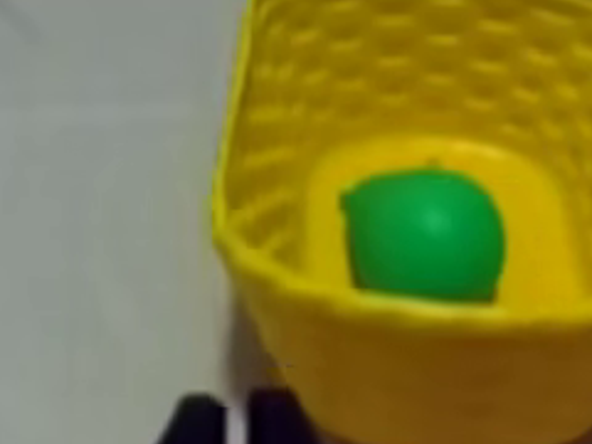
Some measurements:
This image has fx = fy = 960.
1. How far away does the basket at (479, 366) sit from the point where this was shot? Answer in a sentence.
Along the camera's viewing axis, the basket at (479, 366) is 28.9 centimeters out.
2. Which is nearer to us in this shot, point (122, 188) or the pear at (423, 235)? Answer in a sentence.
When point (122, 188) and the pear at (423, 235) are compared by distance to the camera, the closer is the pear at (423, 235).
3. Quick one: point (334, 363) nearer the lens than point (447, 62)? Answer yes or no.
yes
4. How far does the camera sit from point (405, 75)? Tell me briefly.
The scene depth at point (405, 75) is 46.6 centimeters.
